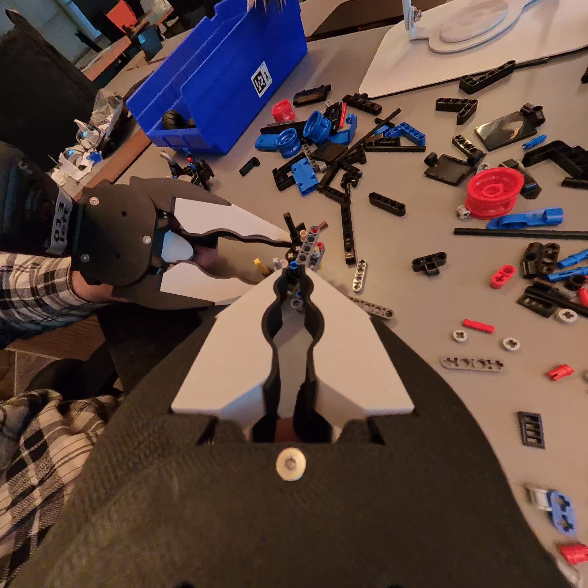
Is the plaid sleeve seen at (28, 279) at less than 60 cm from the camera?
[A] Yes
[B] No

A

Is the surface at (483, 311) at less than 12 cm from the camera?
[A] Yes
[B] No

B

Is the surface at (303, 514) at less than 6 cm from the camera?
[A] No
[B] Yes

B

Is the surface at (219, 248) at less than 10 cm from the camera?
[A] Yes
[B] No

B

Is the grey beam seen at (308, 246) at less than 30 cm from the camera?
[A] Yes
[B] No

A

